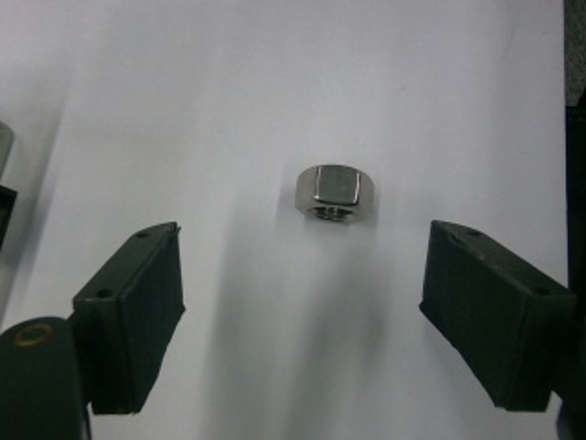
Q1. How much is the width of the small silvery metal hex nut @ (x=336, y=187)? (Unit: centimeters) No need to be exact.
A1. 2

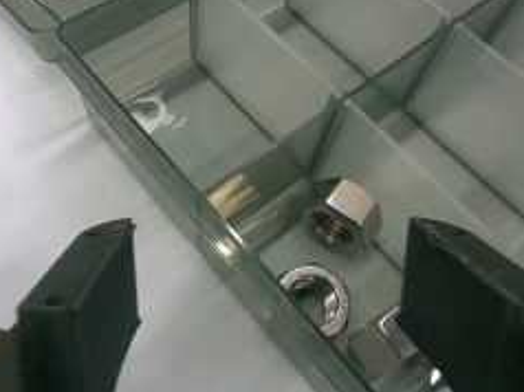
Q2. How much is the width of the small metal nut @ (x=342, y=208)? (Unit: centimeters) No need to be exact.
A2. 2

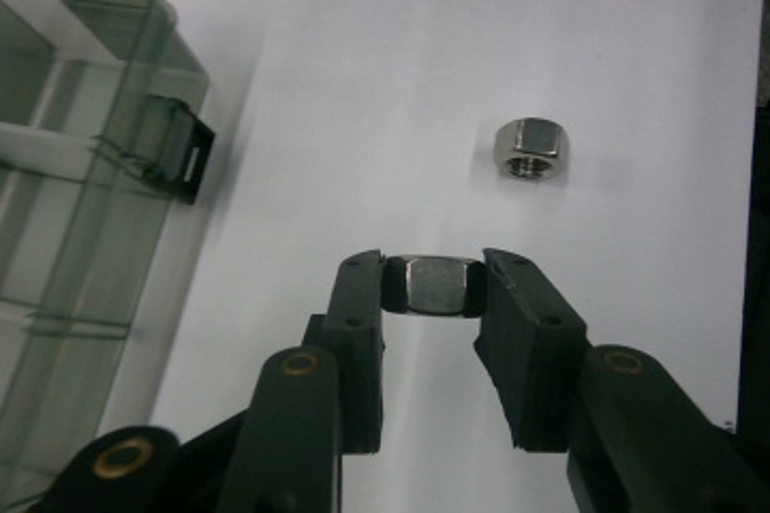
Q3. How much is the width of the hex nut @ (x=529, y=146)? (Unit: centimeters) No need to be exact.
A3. 2

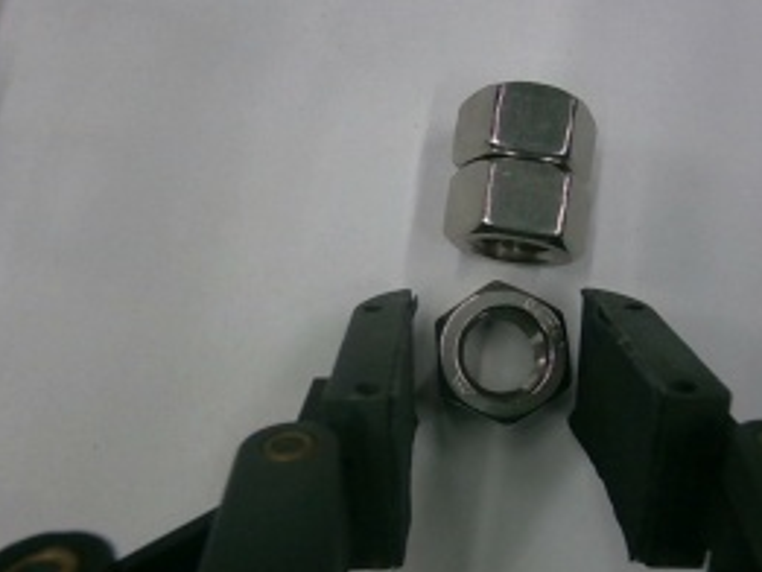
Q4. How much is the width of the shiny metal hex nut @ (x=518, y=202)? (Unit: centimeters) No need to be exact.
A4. 2

